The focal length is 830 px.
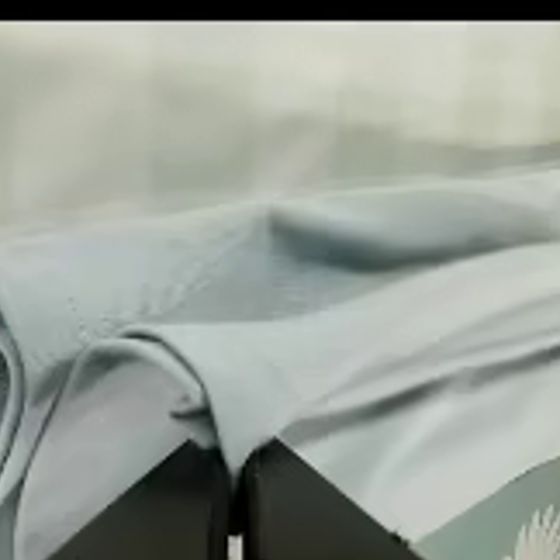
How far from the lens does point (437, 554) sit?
39.6cm

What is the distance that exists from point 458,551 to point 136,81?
0.998 feet

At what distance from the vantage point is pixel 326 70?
0.265 metres

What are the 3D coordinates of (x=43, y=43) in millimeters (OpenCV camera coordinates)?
(-53, -53, 186)

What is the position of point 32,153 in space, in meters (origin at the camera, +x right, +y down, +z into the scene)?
(-0.056, -0.029, 0.188)

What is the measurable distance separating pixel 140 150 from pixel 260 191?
0.049 metres

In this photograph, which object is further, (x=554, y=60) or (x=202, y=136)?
(x=554, y=60)

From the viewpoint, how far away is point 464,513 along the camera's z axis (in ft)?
1.348

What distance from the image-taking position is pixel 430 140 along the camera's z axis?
32.1 cm

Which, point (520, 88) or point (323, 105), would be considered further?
point (520, 88)

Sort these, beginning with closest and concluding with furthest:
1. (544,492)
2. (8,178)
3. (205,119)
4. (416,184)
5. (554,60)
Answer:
(8,178), (205,119), (416,184), (554,60), (544,492)

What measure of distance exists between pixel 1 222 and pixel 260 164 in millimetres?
89

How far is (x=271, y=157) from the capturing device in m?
0.252

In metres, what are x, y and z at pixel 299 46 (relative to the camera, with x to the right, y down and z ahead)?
(0.006, -0.070, 0.253)

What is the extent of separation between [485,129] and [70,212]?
21.0 cm

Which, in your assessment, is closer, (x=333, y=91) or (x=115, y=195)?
(x=115, y=195)

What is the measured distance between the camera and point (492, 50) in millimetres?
345

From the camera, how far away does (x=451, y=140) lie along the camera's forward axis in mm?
332

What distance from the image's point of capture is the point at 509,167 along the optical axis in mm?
376

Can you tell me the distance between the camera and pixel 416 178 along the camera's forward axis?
0.317 metres

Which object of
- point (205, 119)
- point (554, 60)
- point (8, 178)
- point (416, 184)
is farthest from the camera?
point (554, 60)

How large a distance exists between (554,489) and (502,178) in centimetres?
23.2

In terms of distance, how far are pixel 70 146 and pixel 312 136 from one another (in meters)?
0.093
